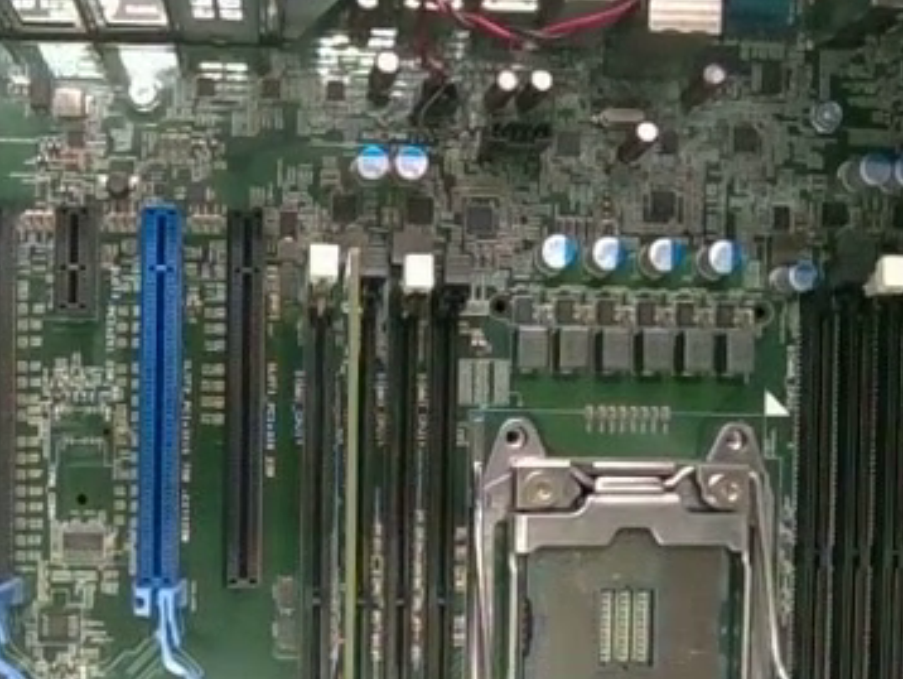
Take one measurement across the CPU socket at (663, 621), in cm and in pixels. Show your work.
Real span ≈ 7.8 cm
Opposite edges: (469, 623), (775, 620)
Span in pixels = √((775 − 469)² + (623 − 620)²) = 306 px
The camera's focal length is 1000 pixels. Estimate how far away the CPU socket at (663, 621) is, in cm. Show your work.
Depth = focal length × real span ÷ span in pixels = 1000 × 7.8 ÷ 306 = 25.5 cm
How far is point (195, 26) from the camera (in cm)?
23.4
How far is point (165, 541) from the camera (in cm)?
23.9
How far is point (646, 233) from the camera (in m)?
0.25
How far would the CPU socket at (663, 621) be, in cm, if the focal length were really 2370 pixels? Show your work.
Depth = focal length × real span ÷ span in pixels = 2370 × 7.8 ÷ 306 = 60.4 cm
